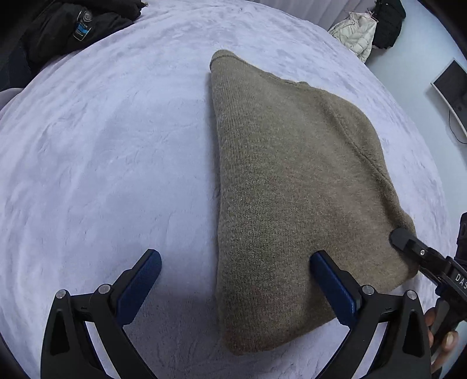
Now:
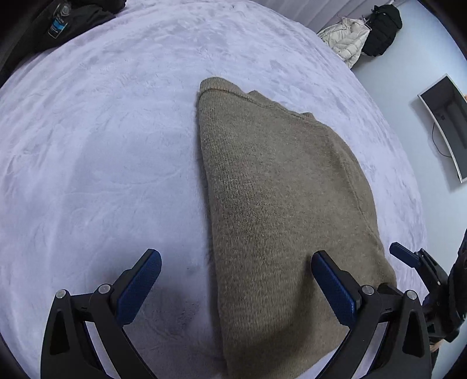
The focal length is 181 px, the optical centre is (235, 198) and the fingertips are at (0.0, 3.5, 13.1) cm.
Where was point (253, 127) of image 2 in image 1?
[258, 89]
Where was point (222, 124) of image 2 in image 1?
[230, 86]
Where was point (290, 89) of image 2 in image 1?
[296, 71]
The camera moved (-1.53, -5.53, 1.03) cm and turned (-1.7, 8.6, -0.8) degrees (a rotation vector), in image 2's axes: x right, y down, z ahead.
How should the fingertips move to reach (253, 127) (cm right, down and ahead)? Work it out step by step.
In image 1: (258, 89)
Lens distortion: too large to triangulate
Depth ≈ 15.2 cm
Right of the camera ≈ 1.6 cm
Down from the camera ≈ -6.4 cm
Offset = (right, down, depth) - fingertips = (1.6, -6.4, 15.2) - (0.0, 3.5, 13.1) = (1.6, -9.9, 2.1) cm
Would the fingertips close on that exact spot? no
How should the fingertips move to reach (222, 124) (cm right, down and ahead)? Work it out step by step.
In image 1: (230, 86)
Lens distortion: too large to triangulate
Depth ≈ 13.9 cm
Right of the camera ≈ -1.0 cm
Down from the camera ≈ -6.2 cm
Offset = (right, down, depth) - fingertips = (-1.0, -6.2, 13.9) - (0.0, 3.5, 13.1) = (-1.0, -9.7, 0.8) cm
Would the fingertips close on that exact spot? no
